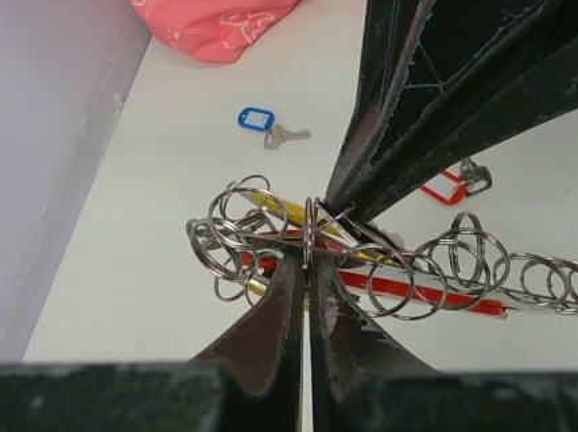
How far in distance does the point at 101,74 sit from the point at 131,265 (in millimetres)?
263

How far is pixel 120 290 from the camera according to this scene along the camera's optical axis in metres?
0.562

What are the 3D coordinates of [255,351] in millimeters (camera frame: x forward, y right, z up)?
(83, -5, -21)

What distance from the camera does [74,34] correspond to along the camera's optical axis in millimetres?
633

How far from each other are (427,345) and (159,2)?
0.452 m

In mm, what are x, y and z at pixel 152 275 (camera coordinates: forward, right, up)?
(542, -137, -60)

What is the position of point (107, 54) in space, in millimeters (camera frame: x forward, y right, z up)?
(671, -230, 206)

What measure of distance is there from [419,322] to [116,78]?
50.4cm

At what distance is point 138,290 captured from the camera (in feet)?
1.792

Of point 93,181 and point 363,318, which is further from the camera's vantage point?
point 93,181

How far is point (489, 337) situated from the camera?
0.344 meters

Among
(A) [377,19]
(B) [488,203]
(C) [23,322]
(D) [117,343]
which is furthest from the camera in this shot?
(C) [23,322]

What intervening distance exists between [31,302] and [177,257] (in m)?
0.223

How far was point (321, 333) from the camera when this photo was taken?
92mm

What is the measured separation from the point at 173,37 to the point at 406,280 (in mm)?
497

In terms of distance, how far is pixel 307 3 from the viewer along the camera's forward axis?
0.540 m

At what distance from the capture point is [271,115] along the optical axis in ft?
1.690

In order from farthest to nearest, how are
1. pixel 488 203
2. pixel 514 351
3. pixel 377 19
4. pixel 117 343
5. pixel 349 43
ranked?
pixel 117 343
pixel 349 43
pixel 488 203
pixel 514 351
pixel 377 19

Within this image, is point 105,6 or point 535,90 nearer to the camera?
point 535,90

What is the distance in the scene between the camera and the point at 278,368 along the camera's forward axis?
0.074 metres

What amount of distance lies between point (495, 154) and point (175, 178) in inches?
13.06

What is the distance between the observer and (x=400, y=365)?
7.6 centimetres

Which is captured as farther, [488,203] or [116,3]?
[116,3]
